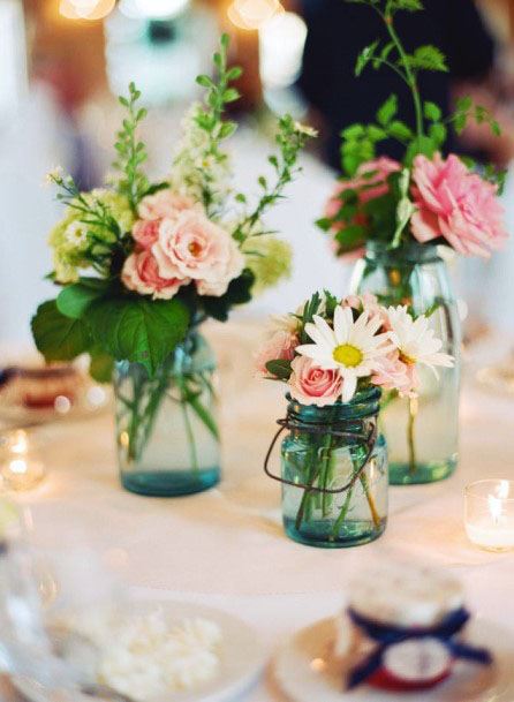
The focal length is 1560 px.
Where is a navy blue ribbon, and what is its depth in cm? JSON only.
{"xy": [408, 634], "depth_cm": 102.2}
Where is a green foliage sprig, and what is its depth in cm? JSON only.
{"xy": [131, 151], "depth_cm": 130.9}
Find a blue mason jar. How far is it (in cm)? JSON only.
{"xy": [437, 393], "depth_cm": 140.4}
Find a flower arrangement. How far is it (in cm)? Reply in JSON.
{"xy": [164, 256], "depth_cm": 129.3}
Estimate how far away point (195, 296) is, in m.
1.357
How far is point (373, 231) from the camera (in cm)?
145.7
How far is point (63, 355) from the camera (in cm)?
137.9
